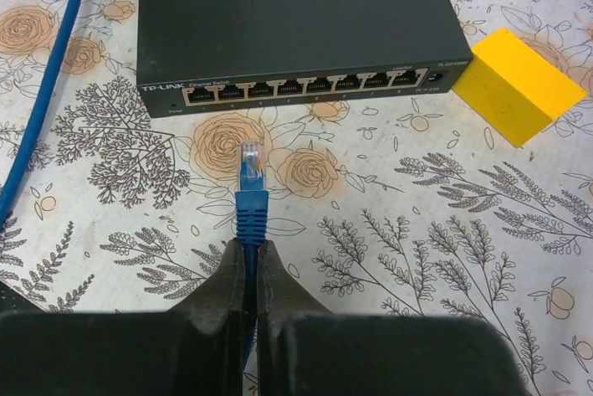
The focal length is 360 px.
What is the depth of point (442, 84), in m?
0.185
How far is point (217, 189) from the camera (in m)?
0.172
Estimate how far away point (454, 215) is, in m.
0.166
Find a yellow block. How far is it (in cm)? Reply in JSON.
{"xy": [512, 87], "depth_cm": 16.4}
